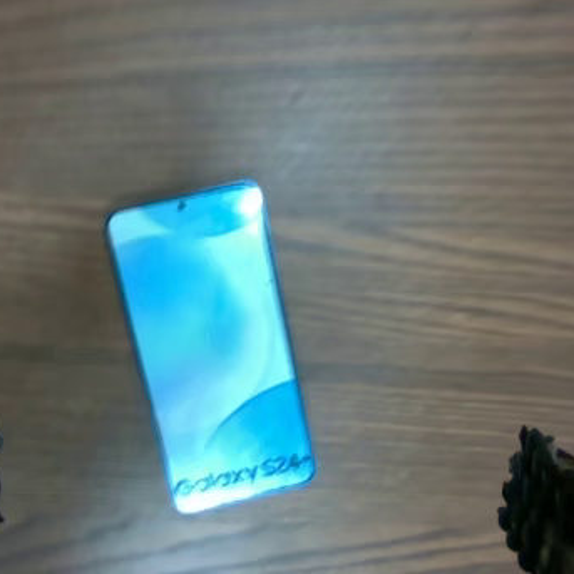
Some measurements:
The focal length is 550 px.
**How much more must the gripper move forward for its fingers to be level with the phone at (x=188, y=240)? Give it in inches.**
~6.6 in.

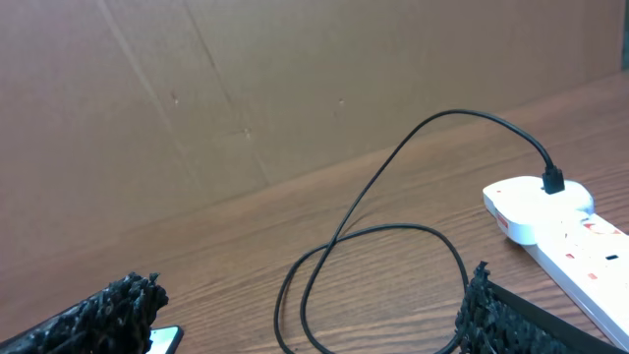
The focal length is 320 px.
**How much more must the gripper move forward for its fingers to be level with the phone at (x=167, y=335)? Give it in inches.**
~7.2 in.

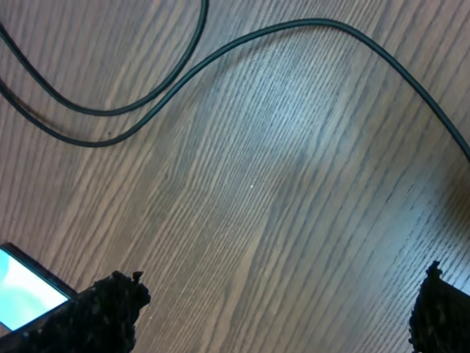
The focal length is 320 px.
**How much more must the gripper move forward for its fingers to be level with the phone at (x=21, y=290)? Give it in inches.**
~6.1 in.

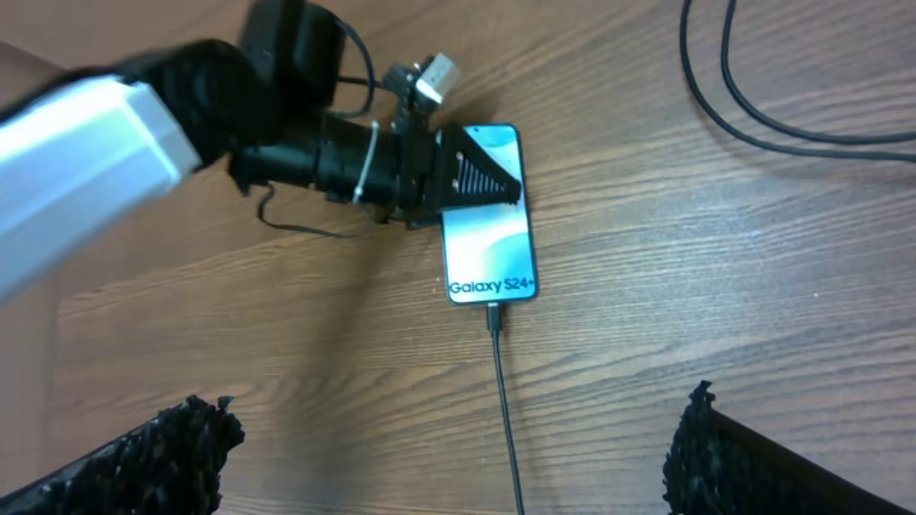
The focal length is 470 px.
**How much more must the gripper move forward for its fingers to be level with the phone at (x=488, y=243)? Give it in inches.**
~11.6 in.

